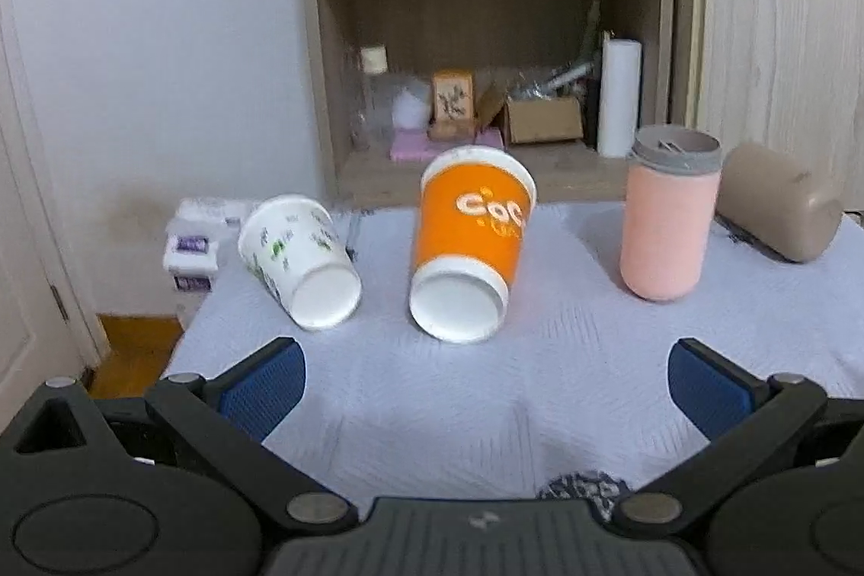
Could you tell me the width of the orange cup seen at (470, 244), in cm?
7.0 centimetres

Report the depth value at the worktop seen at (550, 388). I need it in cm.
31.8 centimetres

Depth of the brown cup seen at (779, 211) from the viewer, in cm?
41.4 centimetres

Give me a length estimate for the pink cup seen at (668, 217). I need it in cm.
12.4 centimetres

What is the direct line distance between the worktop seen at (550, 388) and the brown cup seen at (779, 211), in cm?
24.4 centimetres

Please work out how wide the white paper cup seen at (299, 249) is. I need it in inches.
2.5 inches

